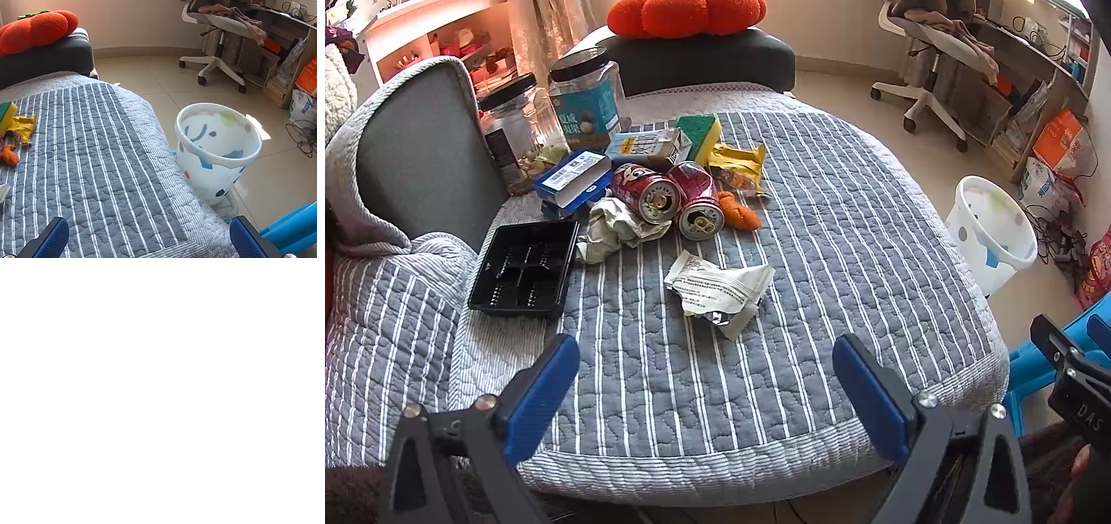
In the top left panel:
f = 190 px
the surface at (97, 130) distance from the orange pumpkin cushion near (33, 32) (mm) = 474
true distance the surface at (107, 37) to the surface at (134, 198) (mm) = 1721
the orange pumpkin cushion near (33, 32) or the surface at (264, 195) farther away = surface at (264, 195)
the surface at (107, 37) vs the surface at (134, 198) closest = surface at (134, 198)
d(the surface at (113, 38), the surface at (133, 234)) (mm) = 1790
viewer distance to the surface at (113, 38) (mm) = 1668
